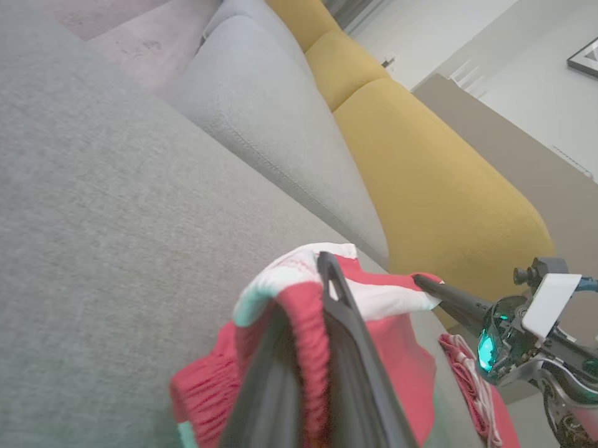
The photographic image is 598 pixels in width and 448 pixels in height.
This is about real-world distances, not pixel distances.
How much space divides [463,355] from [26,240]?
1.687 feet

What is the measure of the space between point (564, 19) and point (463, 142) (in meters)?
1.389

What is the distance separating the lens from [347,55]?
1827 millimetres

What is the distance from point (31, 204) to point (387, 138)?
113.4 cm

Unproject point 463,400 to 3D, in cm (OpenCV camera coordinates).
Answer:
(22.6, 24.4, 39.3)

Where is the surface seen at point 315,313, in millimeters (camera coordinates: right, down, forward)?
(4, 22, 73)

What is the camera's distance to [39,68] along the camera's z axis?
184 millimetres

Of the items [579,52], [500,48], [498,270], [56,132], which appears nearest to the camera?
[56,132]

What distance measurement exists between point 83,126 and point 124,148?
24 millimetres

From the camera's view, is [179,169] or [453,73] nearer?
[179,169]

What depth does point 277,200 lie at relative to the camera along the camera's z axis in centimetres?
33.4

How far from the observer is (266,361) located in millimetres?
64

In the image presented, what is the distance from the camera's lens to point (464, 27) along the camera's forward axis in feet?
5.601

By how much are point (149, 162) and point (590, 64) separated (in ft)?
6.419

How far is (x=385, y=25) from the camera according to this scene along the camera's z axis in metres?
2.507

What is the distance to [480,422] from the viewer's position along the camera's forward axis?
374 millimetres

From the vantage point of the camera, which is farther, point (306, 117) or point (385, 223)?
point (385, 223)

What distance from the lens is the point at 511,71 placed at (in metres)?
1.626

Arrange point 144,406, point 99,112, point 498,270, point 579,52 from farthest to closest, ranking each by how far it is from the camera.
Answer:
point 579,52
point 498,270
point 99,112
point 144,406

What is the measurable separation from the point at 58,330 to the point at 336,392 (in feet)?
0.351

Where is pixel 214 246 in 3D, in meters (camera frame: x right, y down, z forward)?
(-0.054, 0.015, 0.198)

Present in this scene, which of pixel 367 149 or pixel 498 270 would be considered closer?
pixel 498 270

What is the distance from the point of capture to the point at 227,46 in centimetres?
79.0
